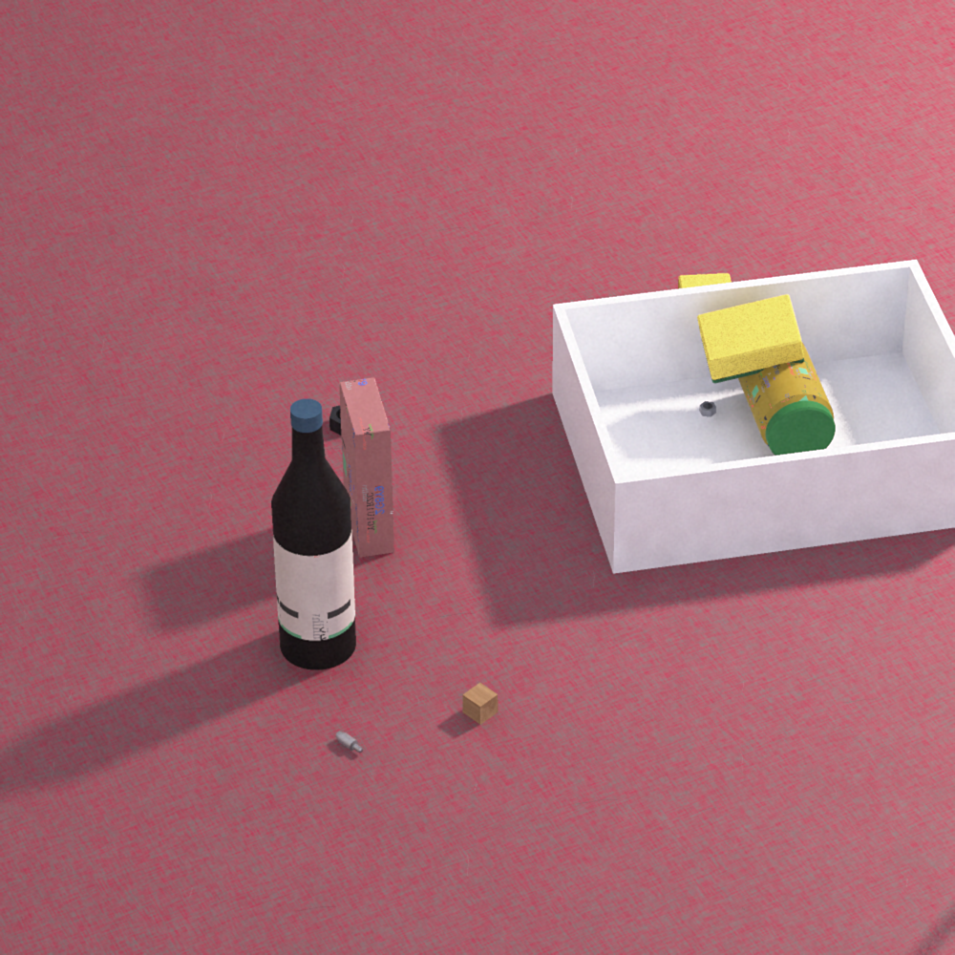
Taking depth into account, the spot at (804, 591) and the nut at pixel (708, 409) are 1.0 ft apart.
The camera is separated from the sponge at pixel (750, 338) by 11.7 ft.
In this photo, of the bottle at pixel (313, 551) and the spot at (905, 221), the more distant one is the spot at (905, 221).
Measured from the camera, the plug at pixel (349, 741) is 10.7 ft away.
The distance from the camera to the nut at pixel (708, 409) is 11.9 ft.
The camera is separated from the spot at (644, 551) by 11.3 ft.
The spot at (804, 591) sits 11.2 ft from the camera.
